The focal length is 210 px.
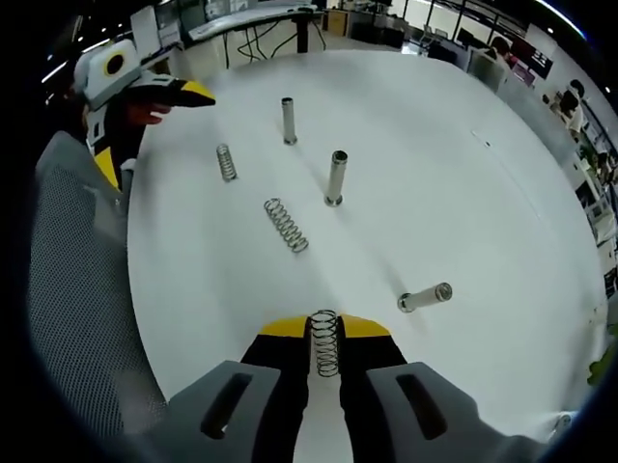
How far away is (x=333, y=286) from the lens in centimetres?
15.6

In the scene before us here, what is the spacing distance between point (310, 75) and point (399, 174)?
29.4cm

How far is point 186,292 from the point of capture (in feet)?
0.483

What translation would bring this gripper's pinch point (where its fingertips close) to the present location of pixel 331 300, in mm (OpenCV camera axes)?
(7, -5, 25)

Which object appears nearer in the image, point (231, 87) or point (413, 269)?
point (413, 269)

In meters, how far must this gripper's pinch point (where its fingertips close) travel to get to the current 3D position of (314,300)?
0.026

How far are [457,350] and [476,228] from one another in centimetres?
13.7

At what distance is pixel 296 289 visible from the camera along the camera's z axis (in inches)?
6.06

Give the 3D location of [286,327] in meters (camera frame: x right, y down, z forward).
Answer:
(-0.015, 0.049, 0.090)

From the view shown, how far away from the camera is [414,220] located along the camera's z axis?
0.605 ft

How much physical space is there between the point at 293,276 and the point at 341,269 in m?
0.039

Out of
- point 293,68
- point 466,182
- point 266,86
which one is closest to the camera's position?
point 466,182

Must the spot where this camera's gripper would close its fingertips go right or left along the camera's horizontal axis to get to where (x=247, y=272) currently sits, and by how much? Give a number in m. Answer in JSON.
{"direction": "left", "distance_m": 0.061}

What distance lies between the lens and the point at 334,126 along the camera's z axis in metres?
0.245

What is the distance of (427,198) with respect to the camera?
19.8 centimetres

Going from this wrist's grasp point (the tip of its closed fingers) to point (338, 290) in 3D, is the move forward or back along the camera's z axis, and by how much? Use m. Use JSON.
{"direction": "forward", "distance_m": 0.029}

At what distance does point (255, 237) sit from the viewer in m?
0.173

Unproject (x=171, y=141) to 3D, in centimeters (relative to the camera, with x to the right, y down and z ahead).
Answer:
(-22.9, -13.6, 24.0)

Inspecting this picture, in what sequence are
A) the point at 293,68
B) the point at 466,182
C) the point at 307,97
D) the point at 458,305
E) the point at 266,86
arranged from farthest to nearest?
the point at 293,68 > the point at 266,86 > the point at 307,97 > the point at 466,182 > the point at 458,305

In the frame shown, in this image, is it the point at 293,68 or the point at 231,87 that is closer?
the point at 231,87

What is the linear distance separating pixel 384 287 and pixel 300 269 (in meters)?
0.070

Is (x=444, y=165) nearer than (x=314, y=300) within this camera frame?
No

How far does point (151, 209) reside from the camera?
18.4 centimetres

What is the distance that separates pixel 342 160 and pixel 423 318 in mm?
143

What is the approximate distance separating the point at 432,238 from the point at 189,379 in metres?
0.258

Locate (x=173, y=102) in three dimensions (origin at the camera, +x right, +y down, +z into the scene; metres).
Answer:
(-0.163, -0.141, 0.155)

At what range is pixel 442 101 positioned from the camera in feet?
1.066
